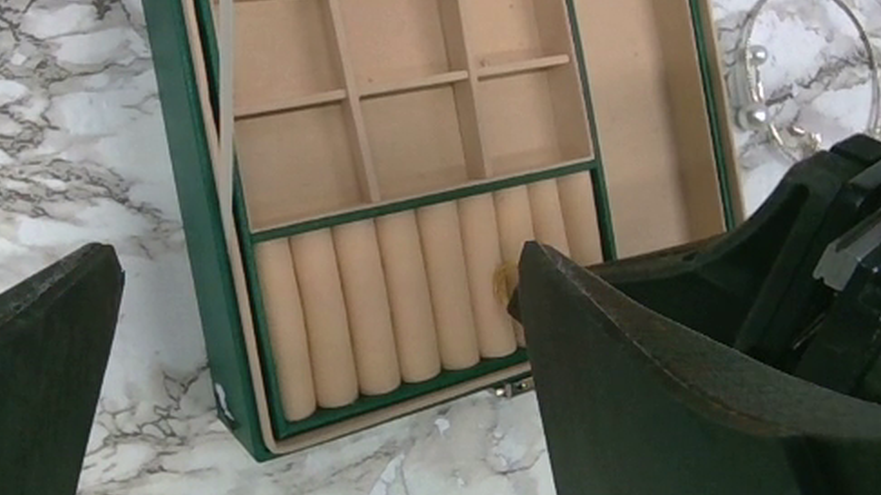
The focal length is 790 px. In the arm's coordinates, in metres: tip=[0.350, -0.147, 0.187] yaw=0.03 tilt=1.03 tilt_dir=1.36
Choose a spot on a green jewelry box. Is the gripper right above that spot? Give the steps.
Green jewelry box: at (479, 107)
Where the gripper would land: (172, 254)
Offset right in the image ≈ 0.106 m
Offset up in the image ≈ 0.056 m
Image right, in the arm's axes = (cos(yaw), sin(yaw)) = (cos(0.03), sin(0.03)) = (1.000, 0.030)
Image up, in the arm's axes = (-sin(yaw), cos(yaw)) = (-0.030, 1.000)
Move = offset right · image right + offset up · image up = 0.106 · (1.000, 0.030) + 0.056 · (-0.030, 1.000) = (0.104, 0.059) m
New position = tip + move = (0.350, -0.147) + (0.104, 0.059) = (0.454, -0.088) m
Length of the move = √(0.104² + 0.059²) = 0.120 m
Lined up (within 0.02 m)? 0.120 ≥ 0.02, so no
